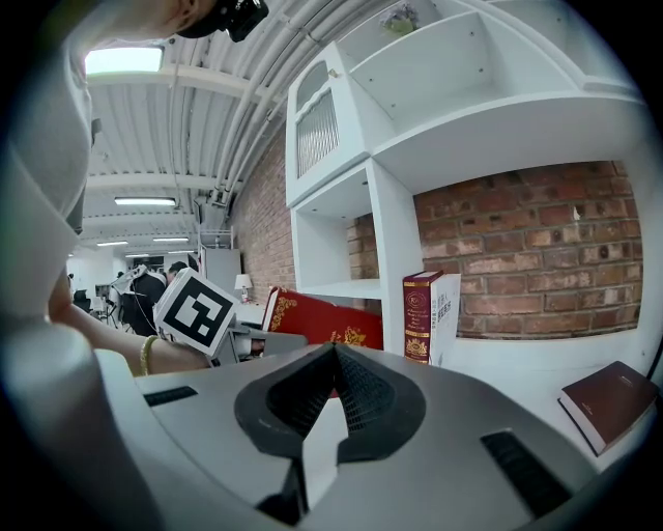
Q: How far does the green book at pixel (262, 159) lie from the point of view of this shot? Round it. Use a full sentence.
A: This image doesn't seem to have a green book in it.
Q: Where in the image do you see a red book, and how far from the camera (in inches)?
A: (321, 317), 10 inches
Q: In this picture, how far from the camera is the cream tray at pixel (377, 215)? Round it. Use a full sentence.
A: This photo doesn't show any cream tray.
